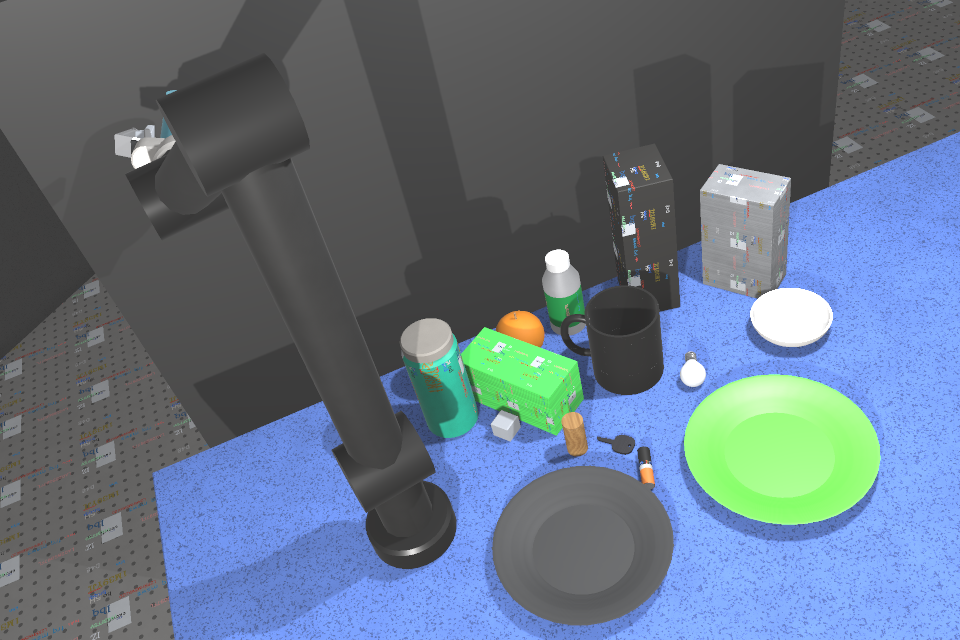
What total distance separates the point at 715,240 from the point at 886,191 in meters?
0.31

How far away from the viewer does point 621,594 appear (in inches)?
35.64

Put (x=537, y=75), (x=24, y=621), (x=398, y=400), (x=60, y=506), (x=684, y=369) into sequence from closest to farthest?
(x=684, y=369)
(x=398, y=400)
(x=537, y=75)
(x=24, y=621)
(x=60, y=506)

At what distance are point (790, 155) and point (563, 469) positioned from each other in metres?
0.99

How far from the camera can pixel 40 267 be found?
297.7cm

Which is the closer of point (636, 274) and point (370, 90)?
point (636, 274)

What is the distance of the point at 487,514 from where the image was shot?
1018 millimetres

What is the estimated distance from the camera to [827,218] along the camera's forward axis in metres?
1.26

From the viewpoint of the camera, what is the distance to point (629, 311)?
111.6 cm

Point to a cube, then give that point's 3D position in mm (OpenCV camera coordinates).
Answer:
(505,425), at (30, 126, 1073)

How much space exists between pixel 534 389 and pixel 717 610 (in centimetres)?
31.0

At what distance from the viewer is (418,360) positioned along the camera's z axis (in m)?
1.01

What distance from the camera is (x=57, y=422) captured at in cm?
265.5

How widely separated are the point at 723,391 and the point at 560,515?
243mm

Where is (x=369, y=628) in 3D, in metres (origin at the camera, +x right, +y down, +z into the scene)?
(-0.116, 0.324, 0.945)

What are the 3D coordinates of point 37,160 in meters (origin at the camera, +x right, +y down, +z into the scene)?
(-0.598, -0.215, 1.214)

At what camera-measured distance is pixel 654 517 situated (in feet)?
3.13

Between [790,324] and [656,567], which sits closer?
[656,567]
